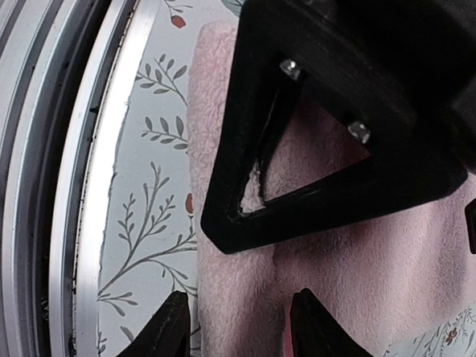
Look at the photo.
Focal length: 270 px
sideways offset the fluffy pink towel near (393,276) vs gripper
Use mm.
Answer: right: 80 millimetres
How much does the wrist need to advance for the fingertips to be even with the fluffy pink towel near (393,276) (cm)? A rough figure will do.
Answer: approx. 2 centimetres
